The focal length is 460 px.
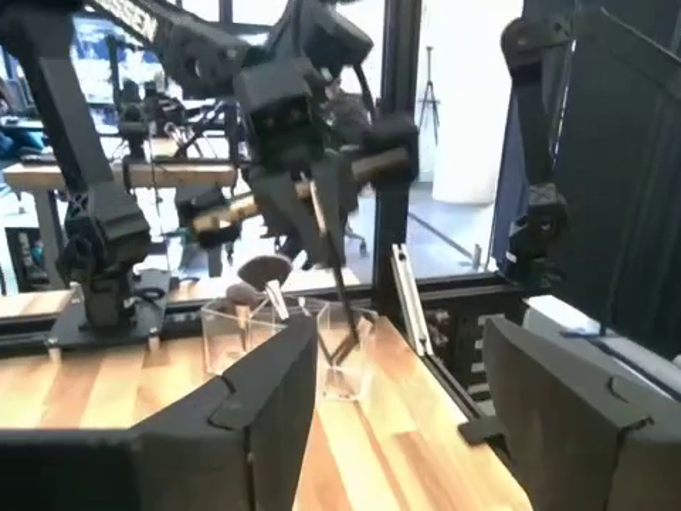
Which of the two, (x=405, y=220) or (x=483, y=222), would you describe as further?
(x=483, y=222)

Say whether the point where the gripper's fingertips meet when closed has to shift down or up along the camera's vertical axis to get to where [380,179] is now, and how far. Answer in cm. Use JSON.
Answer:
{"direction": "up", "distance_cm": 8.1}

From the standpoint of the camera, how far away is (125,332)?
56.7 cm

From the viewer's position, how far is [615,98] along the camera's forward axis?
2.046 metres

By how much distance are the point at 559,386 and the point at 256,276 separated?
46.9 centimetres

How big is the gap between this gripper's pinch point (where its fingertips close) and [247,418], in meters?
0.055

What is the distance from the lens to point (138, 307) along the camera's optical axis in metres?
0.620

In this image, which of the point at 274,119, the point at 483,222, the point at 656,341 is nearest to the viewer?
the point at 274,119

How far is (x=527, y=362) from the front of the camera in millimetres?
82

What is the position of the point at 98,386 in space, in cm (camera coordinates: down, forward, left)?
(14.1, 50.2, 25.9)

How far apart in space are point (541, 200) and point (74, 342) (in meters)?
0.644

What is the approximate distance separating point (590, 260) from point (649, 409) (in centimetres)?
257.0

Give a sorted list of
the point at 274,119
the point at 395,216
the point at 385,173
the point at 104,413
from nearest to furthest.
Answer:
the point at 274,119 < the point at 385,173 < the point at 104,413 < the point at 395,216

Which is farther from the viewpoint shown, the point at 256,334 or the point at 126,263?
the point at 126,263

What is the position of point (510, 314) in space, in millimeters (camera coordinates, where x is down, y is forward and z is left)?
(93, 711, -267)

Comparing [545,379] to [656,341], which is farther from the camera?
[656,341]

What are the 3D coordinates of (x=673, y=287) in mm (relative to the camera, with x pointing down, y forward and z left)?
(138, 1914, -1448)

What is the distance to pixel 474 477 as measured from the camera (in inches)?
15.12

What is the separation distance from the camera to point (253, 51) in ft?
1.161

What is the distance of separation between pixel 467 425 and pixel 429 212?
352.2cm

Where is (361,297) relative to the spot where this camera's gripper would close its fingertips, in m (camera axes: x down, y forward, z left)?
(0.041, 0.568, -0.016)

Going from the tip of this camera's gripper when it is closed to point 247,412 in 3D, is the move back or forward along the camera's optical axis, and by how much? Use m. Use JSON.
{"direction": "back", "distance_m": 0.046}

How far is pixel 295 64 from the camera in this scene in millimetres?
324

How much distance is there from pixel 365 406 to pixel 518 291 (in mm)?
357

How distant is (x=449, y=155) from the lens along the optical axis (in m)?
3.681

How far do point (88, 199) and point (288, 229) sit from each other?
32.1cm

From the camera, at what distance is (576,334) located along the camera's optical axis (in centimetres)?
233.0
